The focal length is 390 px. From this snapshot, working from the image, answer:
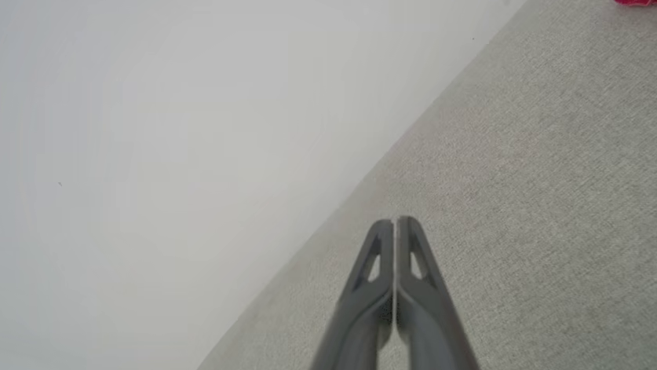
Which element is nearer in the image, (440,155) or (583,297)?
(583,297)

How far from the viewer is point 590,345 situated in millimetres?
148

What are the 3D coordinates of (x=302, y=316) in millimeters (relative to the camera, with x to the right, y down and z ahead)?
(-23, 125, 386)

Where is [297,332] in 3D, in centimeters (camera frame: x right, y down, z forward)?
(-2.8, 13.8, 38.0)

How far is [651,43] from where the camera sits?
18.3 cm

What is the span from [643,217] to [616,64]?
10.2cm

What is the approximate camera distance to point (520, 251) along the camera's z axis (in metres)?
0.197

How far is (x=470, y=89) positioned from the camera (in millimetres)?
337

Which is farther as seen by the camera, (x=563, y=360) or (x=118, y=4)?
(x=118, y=4)

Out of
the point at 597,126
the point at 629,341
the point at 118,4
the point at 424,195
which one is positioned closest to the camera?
the point at 629,341

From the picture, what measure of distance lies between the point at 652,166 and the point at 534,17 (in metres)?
0.205

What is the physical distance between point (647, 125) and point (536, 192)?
0.064 metres

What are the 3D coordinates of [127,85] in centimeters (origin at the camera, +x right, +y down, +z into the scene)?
(-26.4, -13.3, 54.9)

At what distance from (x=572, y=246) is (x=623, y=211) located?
28 mm

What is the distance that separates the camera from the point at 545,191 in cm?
20.1

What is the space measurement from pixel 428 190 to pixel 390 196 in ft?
0.202

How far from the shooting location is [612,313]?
14.5 cm

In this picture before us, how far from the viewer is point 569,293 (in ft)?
0.540

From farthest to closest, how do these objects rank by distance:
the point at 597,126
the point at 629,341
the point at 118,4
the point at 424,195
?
the point at 118,4, the point at 424,195, the point at 597,126, the point at 629,341

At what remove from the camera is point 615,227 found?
158 millimetres

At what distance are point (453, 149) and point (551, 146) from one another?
9.9 centimetres

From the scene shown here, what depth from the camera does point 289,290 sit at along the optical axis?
0.468 meters
